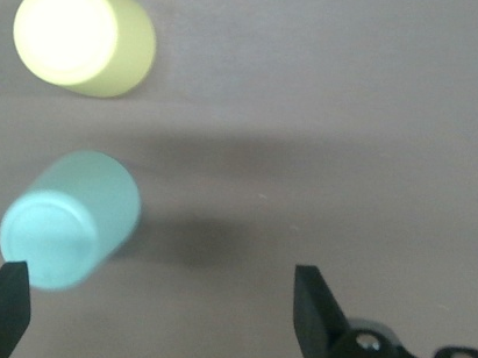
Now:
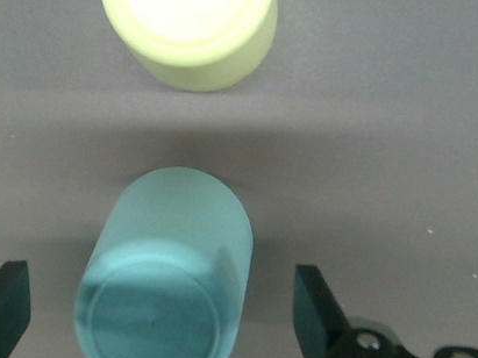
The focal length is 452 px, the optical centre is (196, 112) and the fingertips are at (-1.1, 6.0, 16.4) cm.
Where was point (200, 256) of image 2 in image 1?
[77, 203]
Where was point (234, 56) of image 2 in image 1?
[99, 78]
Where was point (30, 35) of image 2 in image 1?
out of view
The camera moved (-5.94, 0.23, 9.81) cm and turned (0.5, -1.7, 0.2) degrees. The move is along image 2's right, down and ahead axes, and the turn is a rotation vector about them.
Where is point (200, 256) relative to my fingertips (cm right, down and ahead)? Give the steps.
Match in image 1: (77, 203)
Lens distortion: small
Corrected for the turn = (77, 203) rotated by (-0.5, 1.7, -0.2) degrees = (91, 207)
Disparity in x = 91 − 200 = -109 px
Pixels from centre = 91 − 196 = -105 px
Depth = (focal length × move right − pixels from centre × move ahead) / disparity = (452 × (-5.94) − (-105) × 9.81) / (-109) = (-2684.88 − (-1030.05)) / (-109) = -1654.83 / (-109) = 15.2 cm
Right of the camera = (x − centre x) × depth / focal length = (200 − 196) × 15.2 / 452 = 0.1 cm
Down from the camera = (y − centre y) × depth / focal length = (256 − 112) × 15.2 / 452 = 4.8 cm
Offset = (right, down, depth) − fingertips = (0.1, 4.8, 15.2) − (-1.1, 6.0, 16.4) = (1.2, -1.2, -1.2) cm
Between the fingers? maybe
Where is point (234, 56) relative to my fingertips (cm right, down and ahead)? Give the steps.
Match in image 1: (99, 78)
Lens distortion: small
Corrected for the turn = (99, 78) rotated by (-0.5, 1.7, -0.2) degrees = (113, 82)
Disparity in x = 113 − 234 = -121 px
Pixels from centre = 113 − 196 = -83 px
Depth = (focal length × move right − pixels from centre × move ahead) / disparity = (452 × (-5.94) − (-83) × 9.81) / (-121) = (-2684.88 − (-814.23)) / (-121) = -1870.65 / (-121) = 15.5 cm
Right of the camera = (x − centre x) × depth / focal length = (234 − 196) × 15.5 / 452 = 1.3 cm
Down from the camera = (y − centre y) × depth / focal length = (56 − 112) × 15.5 / 452 = -1.9 cm
Offset = (right, down, depth) − fingertips = (1.3, -1.9, 15.5) − (-1.1, 6.0, 16.4) = (2.4, -7.9, -0.9) cm
Between the fingers? no
